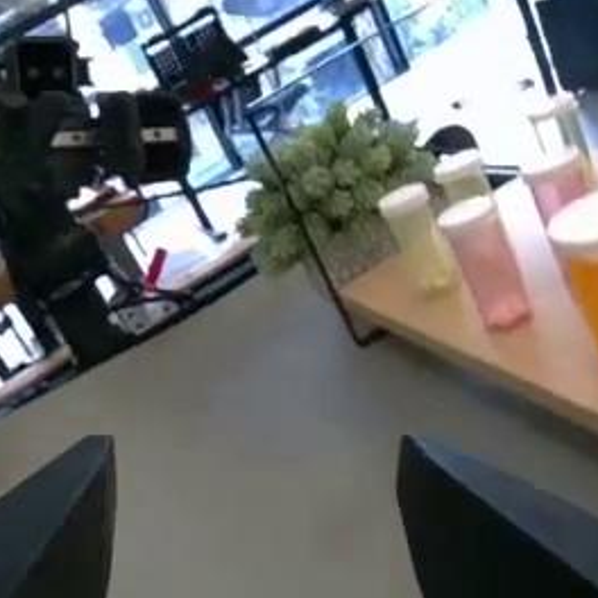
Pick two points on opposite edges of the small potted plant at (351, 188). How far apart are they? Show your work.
Physical size ≈ 14.0 cm
Edges: (252, 253), (417, 145)
Size in the image = √((417 - 252)² + (253 - 145)²) = 197 px
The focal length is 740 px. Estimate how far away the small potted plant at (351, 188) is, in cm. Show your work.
Distance = focal length × physical size / size in the image = 740 × 14.0 / 197 = 52.6 cm
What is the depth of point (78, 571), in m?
0.080
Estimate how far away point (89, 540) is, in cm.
8.3
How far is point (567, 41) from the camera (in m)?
3.294
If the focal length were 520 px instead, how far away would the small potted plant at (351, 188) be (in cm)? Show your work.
Distance = focal length × physical size / size in the image = 520 × 14.0 / 197 = 37.0 cm
